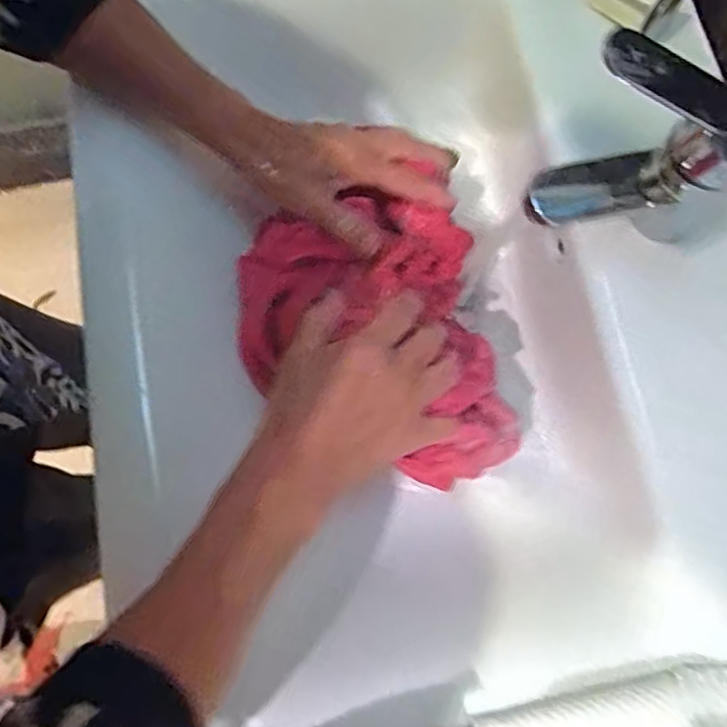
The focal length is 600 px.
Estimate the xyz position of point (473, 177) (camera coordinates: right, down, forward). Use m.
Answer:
(0.095, -0.160, 0.493)

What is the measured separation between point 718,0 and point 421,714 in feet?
1.589

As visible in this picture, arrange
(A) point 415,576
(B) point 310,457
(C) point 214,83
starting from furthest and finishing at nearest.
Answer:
(A) point 415,576 → (C) point 214,83 → (B) point 310,457

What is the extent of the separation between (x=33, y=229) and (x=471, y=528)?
3.915ft

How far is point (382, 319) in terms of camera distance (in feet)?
1.195

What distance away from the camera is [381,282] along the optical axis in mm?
368

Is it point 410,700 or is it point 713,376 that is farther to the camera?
point 713,376

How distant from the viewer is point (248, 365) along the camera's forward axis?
40.2 centimetres

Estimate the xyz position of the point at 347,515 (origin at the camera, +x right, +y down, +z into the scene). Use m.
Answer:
(-0.009, 0.102, 0.427)

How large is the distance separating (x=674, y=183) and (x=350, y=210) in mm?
189

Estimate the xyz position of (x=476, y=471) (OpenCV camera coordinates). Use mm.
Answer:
(74, 69, 397)

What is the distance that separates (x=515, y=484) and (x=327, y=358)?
190mm

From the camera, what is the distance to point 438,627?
36.1 centimetres

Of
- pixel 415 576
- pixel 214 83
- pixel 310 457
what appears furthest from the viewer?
pixel 415 576

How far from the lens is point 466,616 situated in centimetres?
36.5

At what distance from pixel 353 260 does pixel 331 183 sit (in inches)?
2.05

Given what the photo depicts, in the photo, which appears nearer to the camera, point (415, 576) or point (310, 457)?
point (310, 457)

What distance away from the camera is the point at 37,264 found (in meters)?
1.268

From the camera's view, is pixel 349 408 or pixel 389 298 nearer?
pixel 349 408

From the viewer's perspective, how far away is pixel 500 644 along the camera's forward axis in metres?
0.349

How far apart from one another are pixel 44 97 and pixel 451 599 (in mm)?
1105

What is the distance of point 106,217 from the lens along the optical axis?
0.393 metres

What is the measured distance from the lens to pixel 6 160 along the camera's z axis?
1.150m
